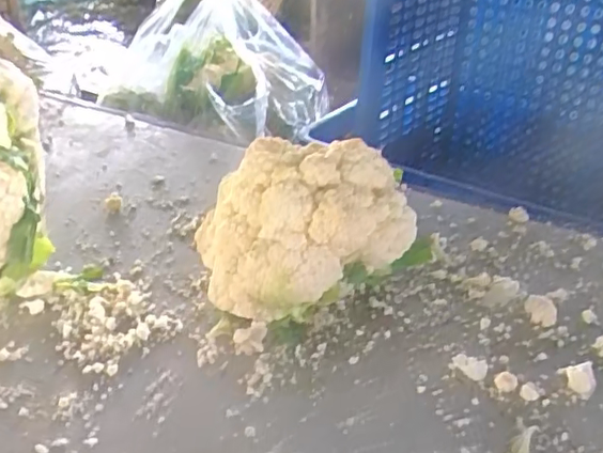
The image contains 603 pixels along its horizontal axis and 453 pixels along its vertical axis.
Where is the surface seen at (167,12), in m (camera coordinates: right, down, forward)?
(-0.242, -0.387, 1.165)

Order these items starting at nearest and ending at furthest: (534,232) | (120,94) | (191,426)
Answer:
(191,426), (534,232), (120,94)

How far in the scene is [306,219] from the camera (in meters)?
0.462

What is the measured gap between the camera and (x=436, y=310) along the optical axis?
1.795ft

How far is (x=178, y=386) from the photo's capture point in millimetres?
473

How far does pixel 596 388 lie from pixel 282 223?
0.835ft

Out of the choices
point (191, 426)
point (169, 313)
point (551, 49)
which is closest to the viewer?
point (191, 426)

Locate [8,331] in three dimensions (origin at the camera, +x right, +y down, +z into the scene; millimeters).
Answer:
(-237, 85, 521)

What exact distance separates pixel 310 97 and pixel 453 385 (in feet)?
2.518

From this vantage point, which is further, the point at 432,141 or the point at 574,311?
the point at 432,141

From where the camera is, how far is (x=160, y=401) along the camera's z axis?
46.0 centimetres

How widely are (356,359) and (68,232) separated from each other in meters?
0.332

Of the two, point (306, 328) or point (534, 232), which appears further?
point (534, 232)

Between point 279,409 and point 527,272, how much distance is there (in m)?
0.276

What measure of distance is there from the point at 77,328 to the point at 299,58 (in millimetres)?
830

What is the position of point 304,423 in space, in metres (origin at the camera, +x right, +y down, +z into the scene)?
(0.002, 0.135, 0.441)

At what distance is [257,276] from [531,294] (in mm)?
246

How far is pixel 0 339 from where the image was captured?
20.07 inches

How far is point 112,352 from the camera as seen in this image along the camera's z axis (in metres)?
0.500

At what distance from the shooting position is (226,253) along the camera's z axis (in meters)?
0.494

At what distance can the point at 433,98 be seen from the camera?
1.047 metres

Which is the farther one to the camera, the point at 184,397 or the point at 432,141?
the point at 432,141

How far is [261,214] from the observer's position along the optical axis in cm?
47.4
